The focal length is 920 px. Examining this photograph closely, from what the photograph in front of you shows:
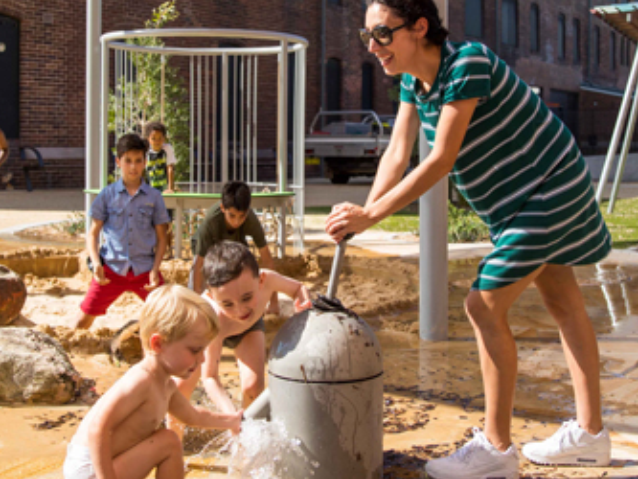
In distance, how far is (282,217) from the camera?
8.85 m

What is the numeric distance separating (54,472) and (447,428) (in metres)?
1.65

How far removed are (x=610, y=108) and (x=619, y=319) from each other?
4191 centimetres

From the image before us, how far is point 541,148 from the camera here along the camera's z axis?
3288mm

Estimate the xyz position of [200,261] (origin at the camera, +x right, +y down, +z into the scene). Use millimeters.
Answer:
(-693, 122, 5420)

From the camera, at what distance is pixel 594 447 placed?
357cm

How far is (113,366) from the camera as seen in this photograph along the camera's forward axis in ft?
17.5

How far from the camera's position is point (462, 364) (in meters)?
5.31

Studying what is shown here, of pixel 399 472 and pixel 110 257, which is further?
pixel 110 257

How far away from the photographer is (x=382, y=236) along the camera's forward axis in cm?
1147

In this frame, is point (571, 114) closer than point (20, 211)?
No

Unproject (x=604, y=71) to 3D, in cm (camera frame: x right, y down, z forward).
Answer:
(1517, -890, 4806)

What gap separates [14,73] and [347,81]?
1185 cm

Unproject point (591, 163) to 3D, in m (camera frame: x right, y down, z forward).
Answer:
(9.45, -2.64, 31.79)

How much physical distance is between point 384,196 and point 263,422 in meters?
0.91

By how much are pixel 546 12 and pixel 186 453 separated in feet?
129

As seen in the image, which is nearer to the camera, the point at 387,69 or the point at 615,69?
the point at 387,69

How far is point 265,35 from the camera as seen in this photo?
30.9 feet

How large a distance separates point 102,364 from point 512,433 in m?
2.48

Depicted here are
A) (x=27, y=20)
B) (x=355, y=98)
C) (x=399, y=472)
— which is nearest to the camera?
(x=399, y=472)

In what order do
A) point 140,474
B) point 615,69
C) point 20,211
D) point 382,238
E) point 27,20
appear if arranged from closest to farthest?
point 140,474 < point 382,238 < point 20,211 < point 27,20 < point 615,69

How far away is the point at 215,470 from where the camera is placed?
12.2 ft

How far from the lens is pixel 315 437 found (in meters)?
3.16
